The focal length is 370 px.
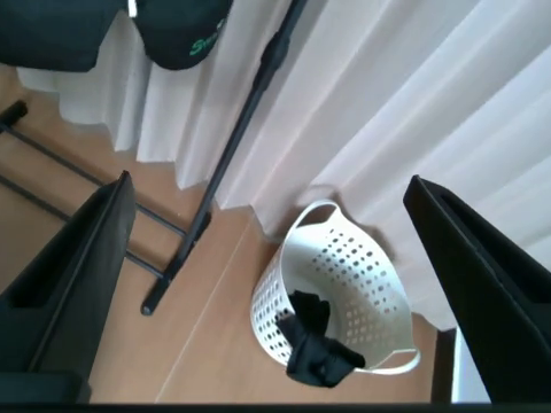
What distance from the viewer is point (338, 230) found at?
46.24 inches

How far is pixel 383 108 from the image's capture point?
0.879m

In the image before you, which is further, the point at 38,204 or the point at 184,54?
the point at 38,204

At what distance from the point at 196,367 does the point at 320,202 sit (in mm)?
611

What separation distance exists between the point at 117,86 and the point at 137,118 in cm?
11.4

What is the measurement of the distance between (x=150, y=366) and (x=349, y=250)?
701 millimetres

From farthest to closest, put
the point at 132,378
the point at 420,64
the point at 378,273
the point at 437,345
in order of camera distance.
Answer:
1. the point at 437,345
2. the point at 378,273
3. the point at 132,378
4. the point at 420,64

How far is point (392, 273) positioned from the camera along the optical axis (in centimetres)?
115.0

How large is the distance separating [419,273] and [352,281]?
0.231 m

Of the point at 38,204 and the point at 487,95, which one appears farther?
the point at 38,204

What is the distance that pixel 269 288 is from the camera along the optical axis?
105.6cm

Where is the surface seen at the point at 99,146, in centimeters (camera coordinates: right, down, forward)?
(-65.0, -22.2, 131.9)

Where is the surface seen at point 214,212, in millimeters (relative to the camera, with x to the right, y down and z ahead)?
(-230, 24, 1374)

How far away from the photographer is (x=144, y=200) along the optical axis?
128.1cm

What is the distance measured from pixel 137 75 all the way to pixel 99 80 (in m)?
0.243

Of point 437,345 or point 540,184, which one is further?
point 437,345

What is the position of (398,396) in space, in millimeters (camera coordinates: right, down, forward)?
(422, 654, 1309)

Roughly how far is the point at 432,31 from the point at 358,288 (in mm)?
802

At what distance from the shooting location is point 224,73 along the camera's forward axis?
0.954m

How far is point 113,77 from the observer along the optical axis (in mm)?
1162

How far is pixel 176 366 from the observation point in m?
1.066

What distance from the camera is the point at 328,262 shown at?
1294mm

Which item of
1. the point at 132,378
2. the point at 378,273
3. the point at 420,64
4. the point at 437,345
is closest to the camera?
the point at 420,64
